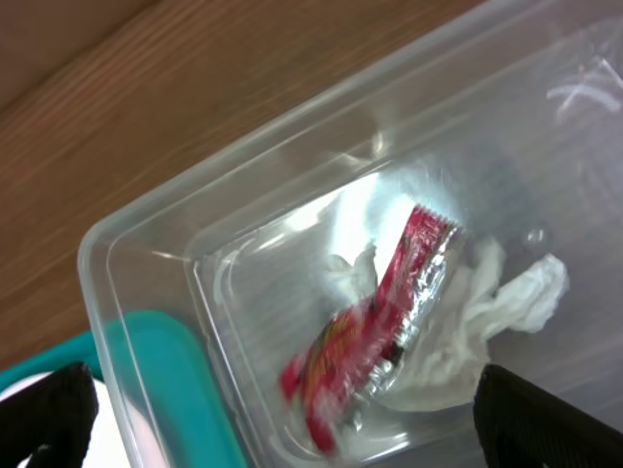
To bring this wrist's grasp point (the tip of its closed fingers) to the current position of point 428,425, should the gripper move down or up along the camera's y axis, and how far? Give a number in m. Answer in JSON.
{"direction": "down", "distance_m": 0.078}

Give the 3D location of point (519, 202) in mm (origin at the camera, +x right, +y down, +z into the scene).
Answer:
(124, -19, 260)

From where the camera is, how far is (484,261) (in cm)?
23.1

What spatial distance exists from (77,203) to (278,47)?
202 millimetres

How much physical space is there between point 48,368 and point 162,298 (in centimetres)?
11.6

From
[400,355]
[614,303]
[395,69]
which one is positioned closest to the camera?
[395,69]

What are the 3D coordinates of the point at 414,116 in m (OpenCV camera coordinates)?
(0.065, -0.074, 0.271)

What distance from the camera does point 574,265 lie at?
0.250 meters

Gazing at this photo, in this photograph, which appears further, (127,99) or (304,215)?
(127,99)

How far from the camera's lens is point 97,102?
0.340 meters

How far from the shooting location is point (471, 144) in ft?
0.886

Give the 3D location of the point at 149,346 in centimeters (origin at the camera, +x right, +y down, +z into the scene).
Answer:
(-11.3, 7.8, 28.6)

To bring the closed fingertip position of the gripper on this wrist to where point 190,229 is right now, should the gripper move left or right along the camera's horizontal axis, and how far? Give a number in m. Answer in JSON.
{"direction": "left", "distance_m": 0.069}

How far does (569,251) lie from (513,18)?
0.134 m

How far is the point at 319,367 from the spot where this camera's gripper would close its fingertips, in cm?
13.8

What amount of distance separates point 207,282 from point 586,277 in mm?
232

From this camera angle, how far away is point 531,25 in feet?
0.762

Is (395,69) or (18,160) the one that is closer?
(395,69)

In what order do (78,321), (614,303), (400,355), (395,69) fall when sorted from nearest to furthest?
(395,69), (400,355), (614,303), (78,321)

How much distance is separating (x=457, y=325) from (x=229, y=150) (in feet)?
0.480

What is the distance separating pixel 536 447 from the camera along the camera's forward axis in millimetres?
76

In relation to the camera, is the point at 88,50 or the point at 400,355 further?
the point at 88,50

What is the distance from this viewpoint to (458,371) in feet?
0.738

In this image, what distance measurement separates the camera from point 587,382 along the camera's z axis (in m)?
0.241

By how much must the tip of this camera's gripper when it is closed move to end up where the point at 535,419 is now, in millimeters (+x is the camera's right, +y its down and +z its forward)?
(46, -2, -19)

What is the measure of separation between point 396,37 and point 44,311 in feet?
1.107

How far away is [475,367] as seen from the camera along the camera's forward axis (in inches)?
8.93
